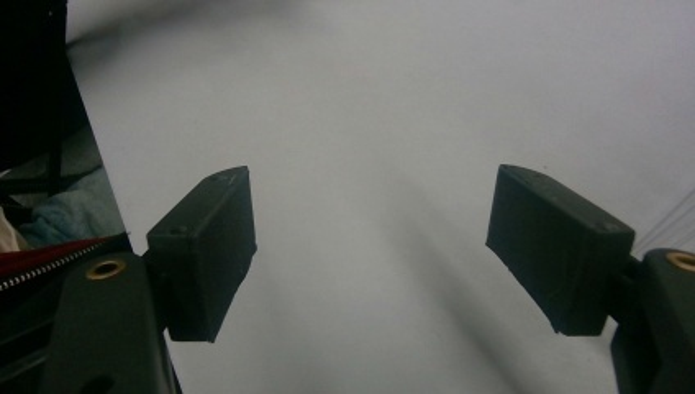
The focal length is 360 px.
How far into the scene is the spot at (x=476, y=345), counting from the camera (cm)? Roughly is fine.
13 centimeters
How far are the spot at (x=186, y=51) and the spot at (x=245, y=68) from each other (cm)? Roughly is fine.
7 centimeters
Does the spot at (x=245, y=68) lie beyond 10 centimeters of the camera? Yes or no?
Yes
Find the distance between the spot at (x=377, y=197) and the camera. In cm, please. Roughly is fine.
18 centimeters
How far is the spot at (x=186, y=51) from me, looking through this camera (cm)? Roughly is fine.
28 centimeters
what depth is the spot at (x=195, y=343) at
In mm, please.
167 millimeters
